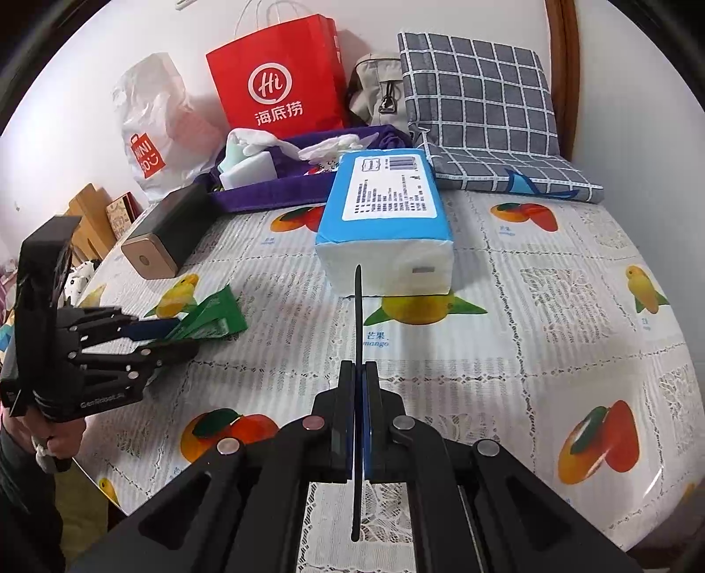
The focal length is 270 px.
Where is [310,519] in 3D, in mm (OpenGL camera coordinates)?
(-26, -119, -110)

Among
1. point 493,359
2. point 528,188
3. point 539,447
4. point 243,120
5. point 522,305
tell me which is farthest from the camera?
point 243,120

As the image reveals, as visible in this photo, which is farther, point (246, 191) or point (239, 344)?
point (246, 191)

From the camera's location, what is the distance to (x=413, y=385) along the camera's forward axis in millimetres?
156

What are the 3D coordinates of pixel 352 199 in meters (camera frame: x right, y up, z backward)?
(-0.004, 0.075, -0.193)

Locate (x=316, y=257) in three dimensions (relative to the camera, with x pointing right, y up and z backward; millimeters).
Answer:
(-39, 39, -249)

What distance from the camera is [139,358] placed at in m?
0.137

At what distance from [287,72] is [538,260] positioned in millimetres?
477

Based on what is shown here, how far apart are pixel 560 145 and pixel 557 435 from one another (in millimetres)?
649

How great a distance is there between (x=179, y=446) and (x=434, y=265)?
0.221 meters

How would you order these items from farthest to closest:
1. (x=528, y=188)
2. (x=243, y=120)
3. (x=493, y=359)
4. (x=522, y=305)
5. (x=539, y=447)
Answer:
(x=243, y=120), (x=528, y=188), (x=522, y=305), (x=493, y=359), (x=539, y=447)

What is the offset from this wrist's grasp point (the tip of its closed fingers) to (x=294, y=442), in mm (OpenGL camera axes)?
(-19, -3, 62)

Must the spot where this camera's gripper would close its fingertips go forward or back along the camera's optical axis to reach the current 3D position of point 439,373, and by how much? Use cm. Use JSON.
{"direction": "forward", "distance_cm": 2.8}

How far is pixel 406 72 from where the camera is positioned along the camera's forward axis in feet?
0.965

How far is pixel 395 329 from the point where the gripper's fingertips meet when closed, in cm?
6.1

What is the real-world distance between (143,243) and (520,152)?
1.791 feet

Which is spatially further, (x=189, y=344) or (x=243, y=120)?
(x=243, y=120)

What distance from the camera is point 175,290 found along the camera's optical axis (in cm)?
25.3

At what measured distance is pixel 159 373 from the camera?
183 millimetres

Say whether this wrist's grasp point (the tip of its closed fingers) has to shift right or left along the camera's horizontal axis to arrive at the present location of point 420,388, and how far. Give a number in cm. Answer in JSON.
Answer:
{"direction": "right", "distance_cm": 3.6}

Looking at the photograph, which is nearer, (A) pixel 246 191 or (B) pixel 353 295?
(B) pixel 353 295

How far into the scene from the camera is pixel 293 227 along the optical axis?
0.287m

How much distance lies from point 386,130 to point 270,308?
333mm

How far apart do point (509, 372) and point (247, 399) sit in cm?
17.2

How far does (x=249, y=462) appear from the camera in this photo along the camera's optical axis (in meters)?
0.064

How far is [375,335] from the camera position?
18.2 cm

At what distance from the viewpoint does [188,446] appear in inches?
5.61
